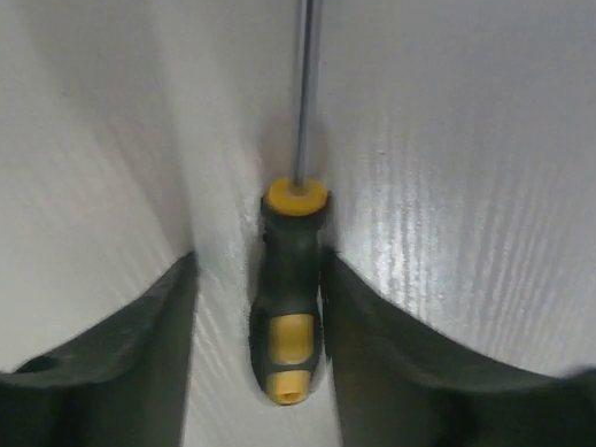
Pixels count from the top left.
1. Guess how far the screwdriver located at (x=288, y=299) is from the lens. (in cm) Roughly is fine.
15
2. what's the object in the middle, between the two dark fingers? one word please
screwdriver
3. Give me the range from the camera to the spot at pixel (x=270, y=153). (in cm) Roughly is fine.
13
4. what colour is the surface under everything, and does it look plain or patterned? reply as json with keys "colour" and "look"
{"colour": "light grey", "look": "mostly plain with faint lines"}
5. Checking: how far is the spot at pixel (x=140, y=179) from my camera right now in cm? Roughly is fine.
13
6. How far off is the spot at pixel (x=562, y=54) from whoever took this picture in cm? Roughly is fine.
11
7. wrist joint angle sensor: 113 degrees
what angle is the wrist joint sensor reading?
the wrist joint sensor reads 113 degrees.
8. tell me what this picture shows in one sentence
a black and yellow screwdriver lies on a light grey surface, with its handle between two dark gripper fingers.
